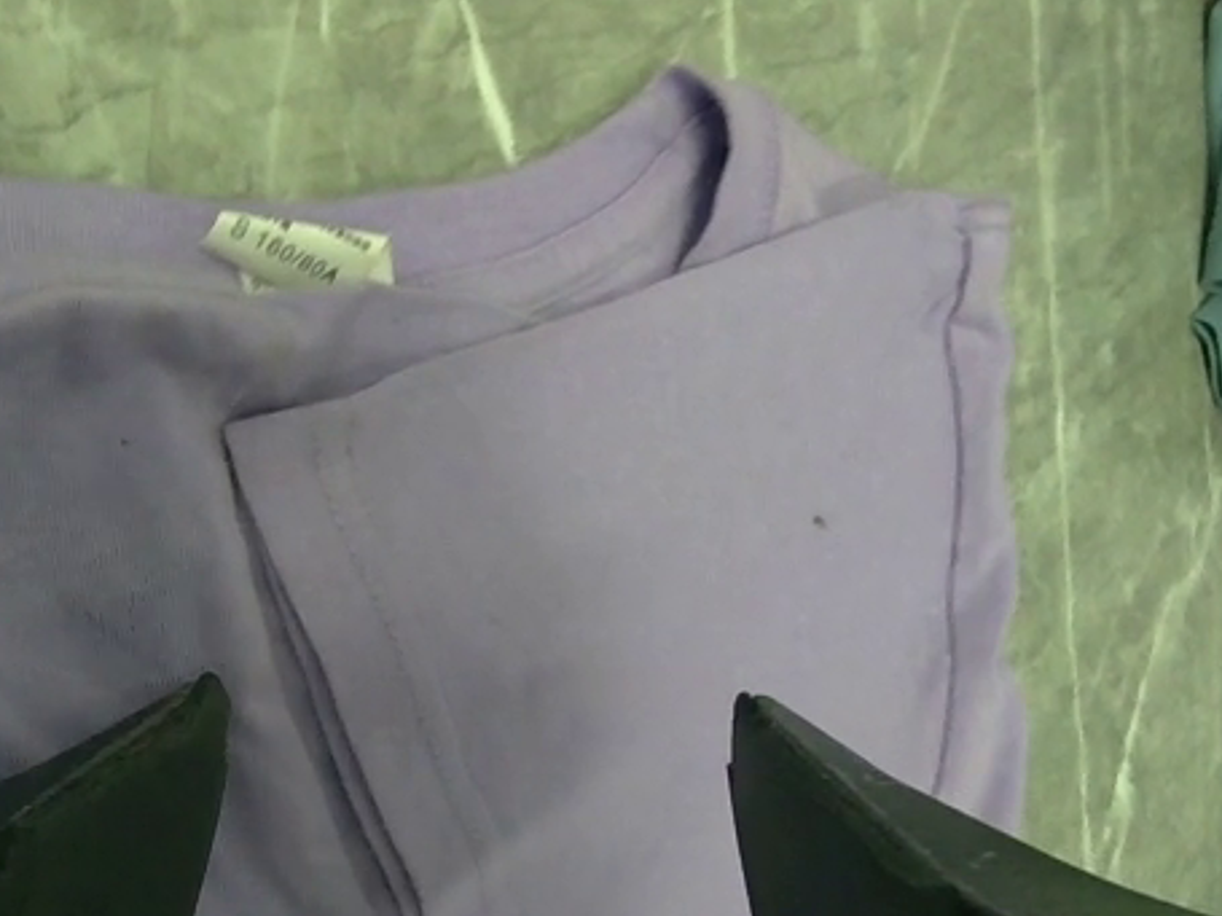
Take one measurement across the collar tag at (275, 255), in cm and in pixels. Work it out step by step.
Actual size ~ 3.1 cm
Edges: (204, 245), (392, 273)
Size in the image = sqrt((392 - 204)**2 + (273 - 245)**2) = 190 px
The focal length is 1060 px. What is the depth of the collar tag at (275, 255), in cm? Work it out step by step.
Distance from the camera = focal length * actual size / size in the image = 1060 * 3.1 / 190 = 17.3 cm
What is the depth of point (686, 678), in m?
0.222
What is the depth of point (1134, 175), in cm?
36.8
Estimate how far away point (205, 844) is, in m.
0.140
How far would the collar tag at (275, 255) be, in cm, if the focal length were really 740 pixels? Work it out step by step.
Distance from the camera = focal length * actual size / size in the image = 740 * 3.1 / 190 = 12.1 cm
